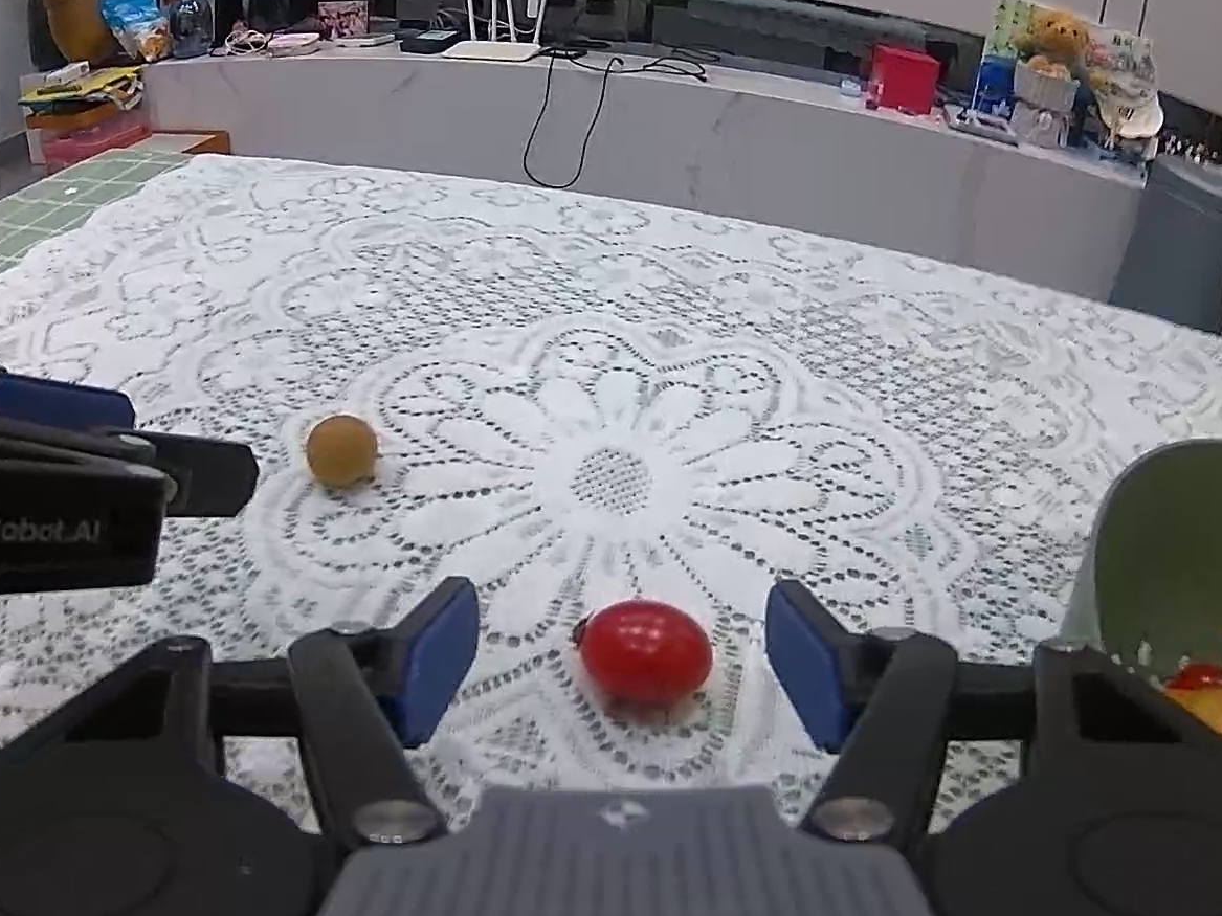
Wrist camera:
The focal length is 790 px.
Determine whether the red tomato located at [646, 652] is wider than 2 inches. No.
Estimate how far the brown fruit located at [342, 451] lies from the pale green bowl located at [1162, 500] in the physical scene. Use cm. Roughly 26.5 centimetres.
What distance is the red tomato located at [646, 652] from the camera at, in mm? Roughly 196 millimetres.
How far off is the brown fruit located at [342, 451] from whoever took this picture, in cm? Roughly 26.3 centimetres.
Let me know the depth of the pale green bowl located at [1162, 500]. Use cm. Roughly 18.6 centimetres.
